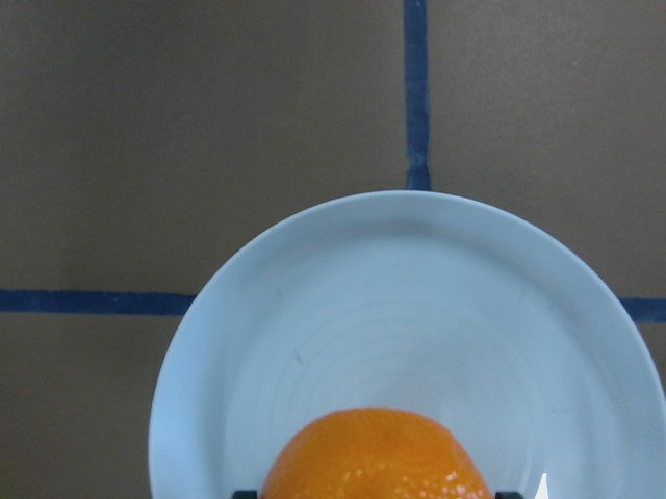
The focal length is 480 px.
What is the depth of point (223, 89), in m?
0.215
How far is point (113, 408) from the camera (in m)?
0.205
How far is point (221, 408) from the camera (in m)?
0.192
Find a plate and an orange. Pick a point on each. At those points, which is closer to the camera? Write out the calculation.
Plate: pixel (396, 312), depth ≈ 19.5 cm
Orange: pixel (375, 457), depth ≈ 14.1 cm
Depths: 14.1 < 19.5
Answer: orange
